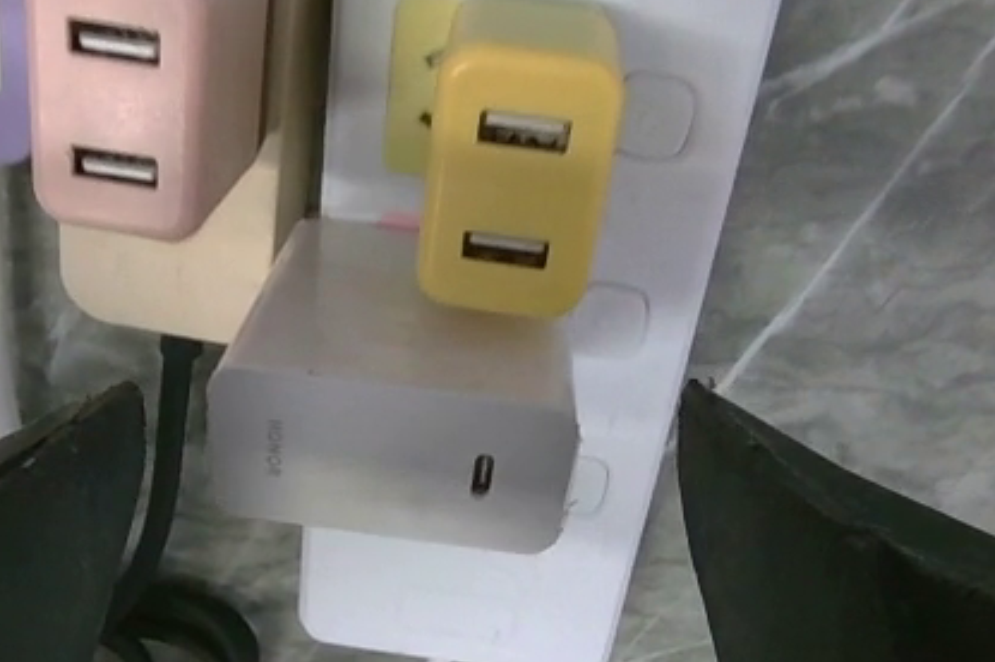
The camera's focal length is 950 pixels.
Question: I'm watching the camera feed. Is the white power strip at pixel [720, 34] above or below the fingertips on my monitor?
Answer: Above

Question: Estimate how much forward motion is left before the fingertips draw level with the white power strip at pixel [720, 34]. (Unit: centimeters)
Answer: 5.9

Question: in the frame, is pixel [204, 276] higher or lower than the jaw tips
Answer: Higher

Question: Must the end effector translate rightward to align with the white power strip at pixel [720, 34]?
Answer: Yes

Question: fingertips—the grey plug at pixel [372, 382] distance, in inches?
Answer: 0.6

